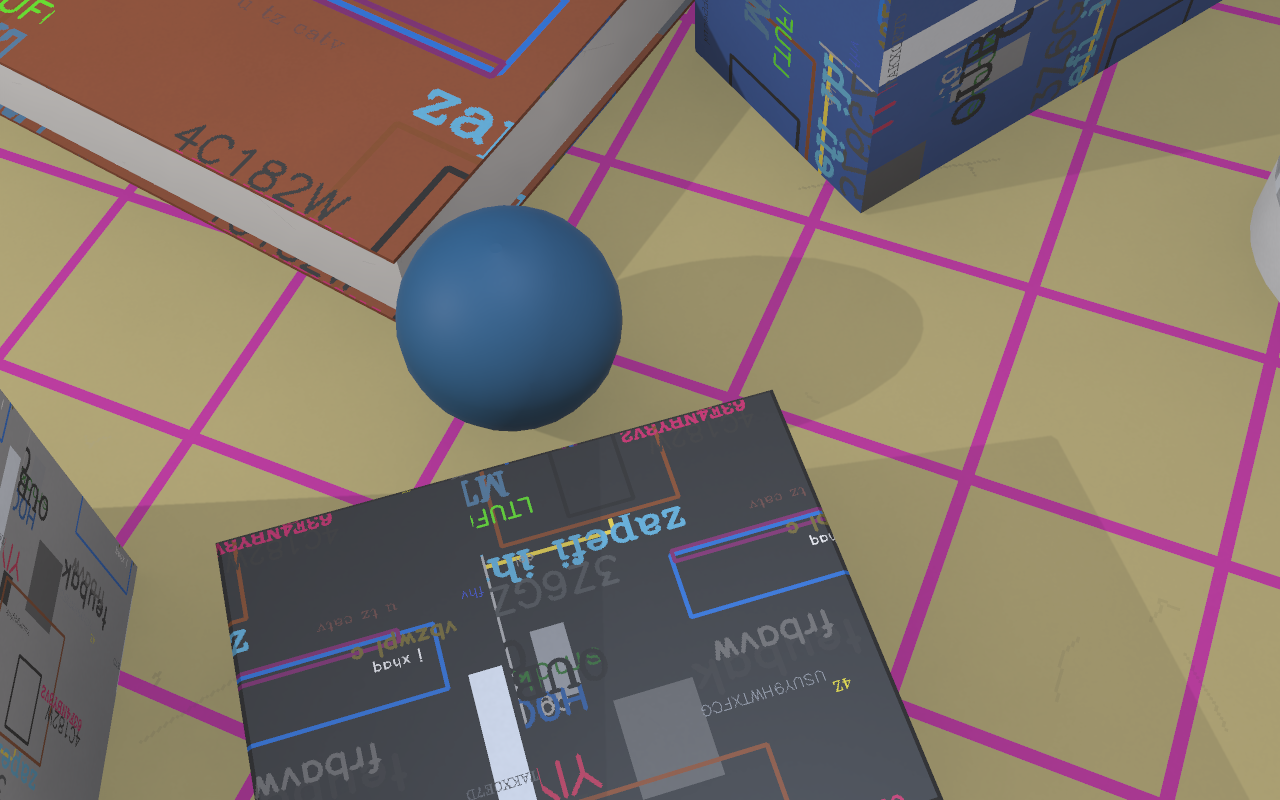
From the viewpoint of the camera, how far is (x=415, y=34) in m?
0.289

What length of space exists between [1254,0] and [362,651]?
240mm

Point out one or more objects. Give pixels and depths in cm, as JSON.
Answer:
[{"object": "ball", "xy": [508, 318], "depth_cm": 23.4}]

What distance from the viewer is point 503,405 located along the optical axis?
0.241 meters

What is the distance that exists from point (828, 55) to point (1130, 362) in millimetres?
80

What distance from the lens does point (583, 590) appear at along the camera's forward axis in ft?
0.705

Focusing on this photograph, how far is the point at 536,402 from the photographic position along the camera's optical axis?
24.1 cm

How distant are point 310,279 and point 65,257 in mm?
51

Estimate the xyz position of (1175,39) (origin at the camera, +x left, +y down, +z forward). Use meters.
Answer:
(-0.116, -0.078, 0.311)

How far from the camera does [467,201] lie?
0.904 ft

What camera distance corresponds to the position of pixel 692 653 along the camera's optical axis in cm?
20.9

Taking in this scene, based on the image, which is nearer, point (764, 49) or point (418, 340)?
point (418, 340)

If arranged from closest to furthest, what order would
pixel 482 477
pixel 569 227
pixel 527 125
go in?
pixel 482 477 < pixel 569 227 < pixel 527 125

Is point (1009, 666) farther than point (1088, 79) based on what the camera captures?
No

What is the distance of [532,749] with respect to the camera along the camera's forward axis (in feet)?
0.663

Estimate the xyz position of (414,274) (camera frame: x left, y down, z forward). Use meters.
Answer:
(0.038, -0.021, 0.242)

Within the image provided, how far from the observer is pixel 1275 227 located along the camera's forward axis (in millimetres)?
269
